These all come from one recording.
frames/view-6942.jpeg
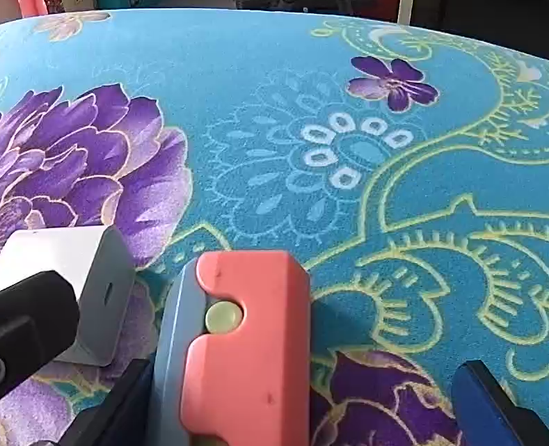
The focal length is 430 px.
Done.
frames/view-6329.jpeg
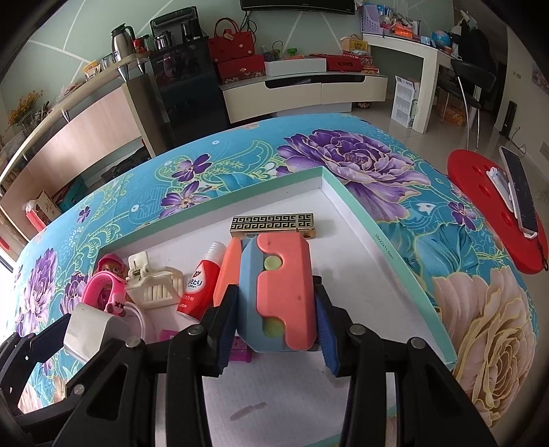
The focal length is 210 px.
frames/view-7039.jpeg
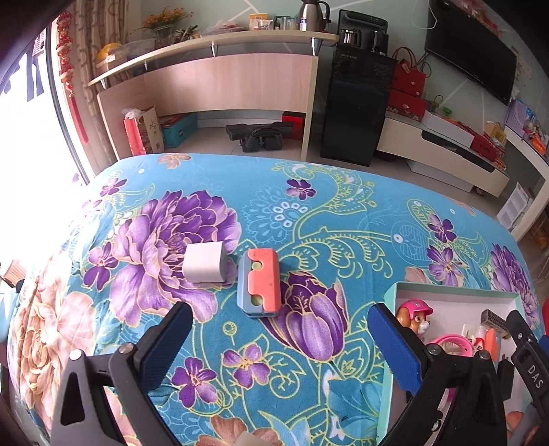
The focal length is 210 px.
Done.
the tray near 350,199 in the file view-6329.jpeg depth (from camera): 19.4 cm
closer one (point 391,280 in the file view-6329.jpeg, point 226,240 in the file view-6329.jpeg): Point 391,280 in the file view-6329.jpeg
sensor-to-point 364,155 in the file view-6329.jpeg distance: 27.6 cm
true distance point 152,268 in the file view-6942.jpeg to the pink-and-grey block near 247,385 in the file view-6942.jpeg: 6.5 cm
